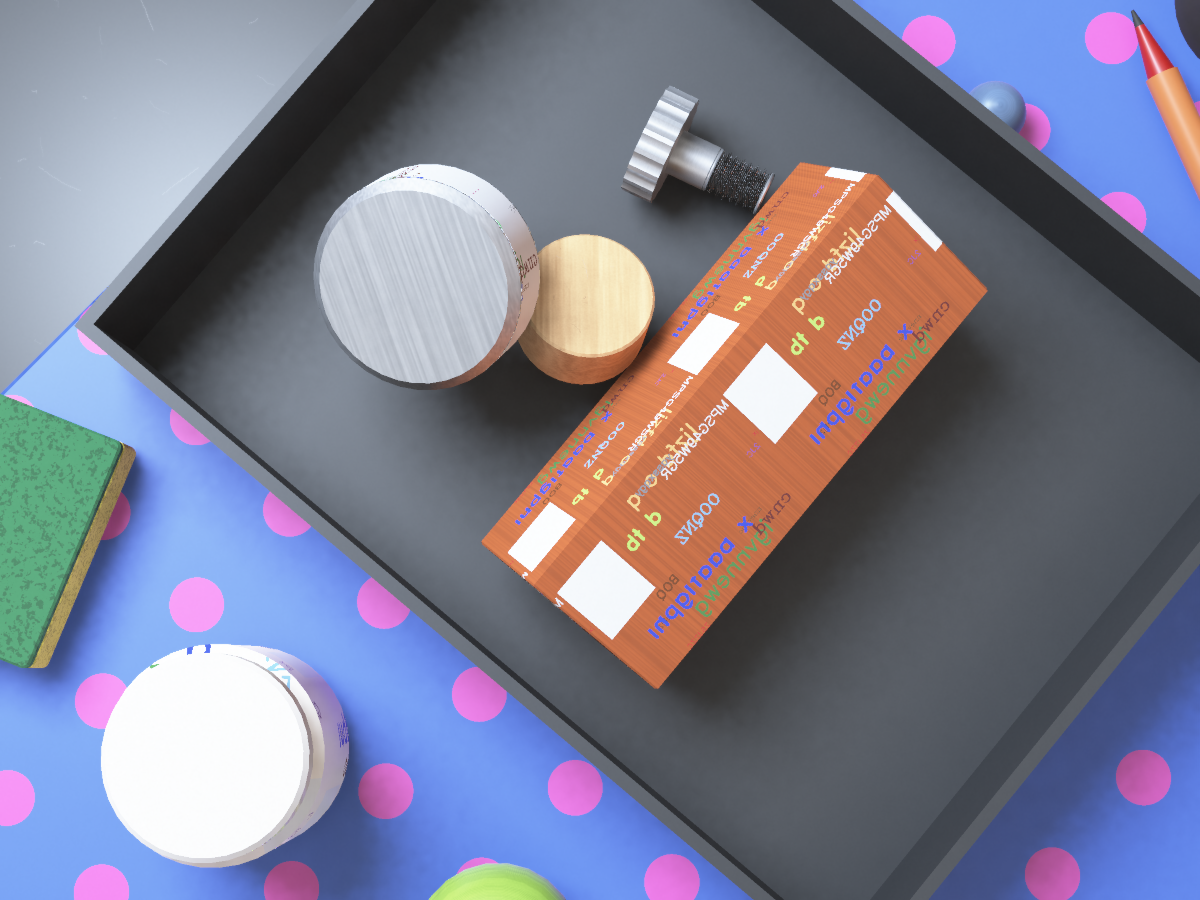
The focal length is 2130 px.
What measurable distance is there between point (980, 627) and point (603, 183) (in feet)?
0.82

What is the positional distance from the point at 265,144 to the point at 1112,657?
0.40 meters

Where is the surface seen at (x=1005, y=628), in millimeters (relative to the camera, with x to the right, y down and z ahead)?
(172, 76, 902)

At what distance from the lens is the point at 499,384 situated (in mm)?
913

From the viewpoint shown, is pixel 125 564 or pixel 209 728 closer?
pixel 209 728

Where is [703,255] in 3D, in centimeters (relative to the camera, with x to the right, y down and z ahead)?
(4.5, -8.4, 91.9)

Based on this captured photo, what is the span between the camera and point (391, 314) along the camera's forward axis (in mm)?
830

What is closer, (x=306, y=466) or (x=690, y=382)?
(x=690, y=382)

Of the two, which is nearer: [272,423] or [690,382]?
[690,382]

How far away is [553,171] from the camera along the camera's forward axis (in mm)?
922

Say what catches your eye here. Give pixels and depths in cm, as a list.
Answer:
- bolt [688, 157]: 88.9 cm
- box [736, 415]: 82.7 cm

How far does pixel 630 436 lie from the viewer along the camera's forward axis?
836 mm

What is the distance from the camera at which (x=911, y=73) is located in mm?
862

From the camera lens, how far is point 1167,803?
2.946 ft

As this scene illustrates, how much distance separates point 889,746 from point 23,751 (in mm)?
366

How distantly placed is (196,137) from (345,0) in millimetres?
158

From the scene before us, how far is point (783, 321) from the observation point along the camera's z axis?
825 millimetres

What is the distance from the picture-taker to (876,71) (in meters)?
0.89
